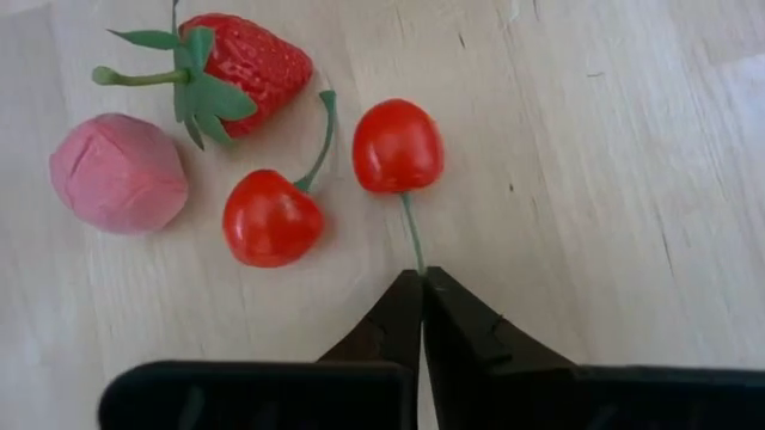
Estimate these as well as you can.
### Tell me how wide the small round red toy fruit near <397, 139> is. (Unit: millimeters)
About 22 mm

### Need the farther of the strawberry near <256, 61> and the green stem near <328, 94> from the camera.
The green stem

